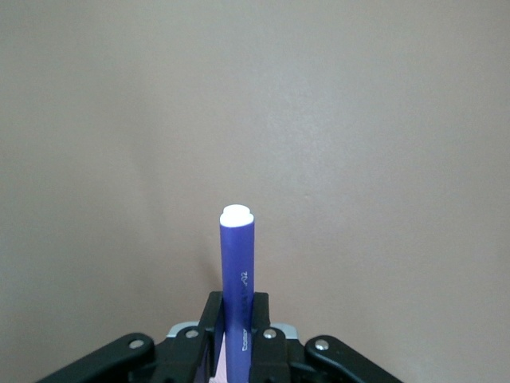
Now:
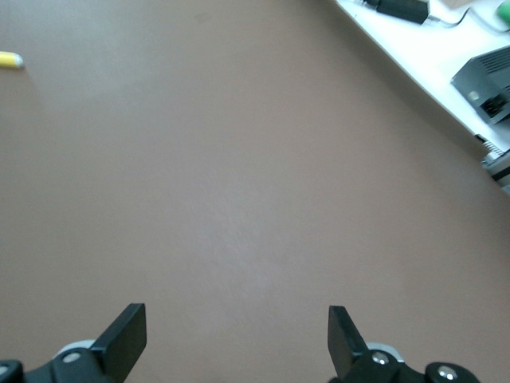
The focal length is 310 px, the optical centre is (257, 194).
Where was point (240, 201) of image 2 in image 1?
[329, 120]
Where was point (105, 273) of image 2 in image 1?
[177, 180]
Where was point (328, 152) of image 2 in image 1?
[456, 69]
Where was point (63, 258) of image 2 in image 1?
[136, 158]
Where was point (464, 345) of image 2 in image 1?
out of view
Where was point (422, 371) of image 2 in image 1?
on the gripper
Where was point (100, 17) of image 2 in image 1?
out of view
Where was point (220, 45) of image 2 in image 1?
out of view
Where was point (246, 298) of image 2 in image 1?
[317, 231]
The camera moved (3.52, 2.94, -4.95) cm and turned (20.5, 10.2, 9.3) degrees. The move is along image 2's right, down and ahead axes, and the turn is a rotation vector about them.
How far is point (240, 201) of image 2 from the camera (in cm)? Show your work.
Match in image 1: (329, 120)
Lens distortion: small
Corrected for the turn = (329, 120) rotated by (-20.5, -10.2, -9.3) degrees = (268, 227)
Shift in x = 268 - 240 = 28 px
Pixels from centre = 268 - 257 = 11 px
Depth = (focal length * move right - pixels from centre * move ahead) / shift = (310 * 3.52 - 11 * (-4.95)) / 28 = (1091.2 - (-54.45)) / 28 = 1145.65 / 28 = 40.9 cm
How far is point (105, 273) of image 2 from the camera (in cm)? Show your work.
Match in image 1: (177, 180)
Lens distortion: small
Corrected for the turn = (177, 180) rotated by (-20.5, -10.2, -9.3) degrees = (116, 317)
Shift in y = 317 - 273 = 44 px
Pixels from centre = 317 - 194 = 123 px
Depth = (focal length * move down - pixels from centre * move ahead) / shift = (310 * 2.94 - 123 * (-4.95)) / 44 = (911.4 - (-608.85)) / 44 = 1520.25 / 44 = 34.6 cm
